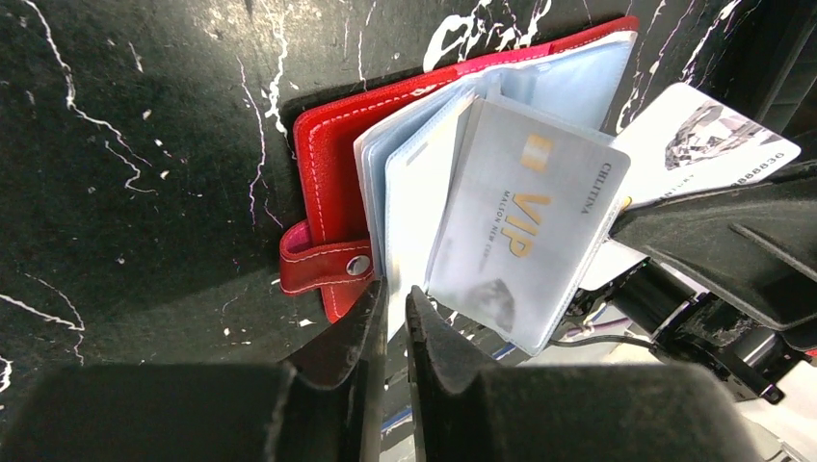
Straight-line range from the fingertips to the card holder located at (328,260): 1 inch.
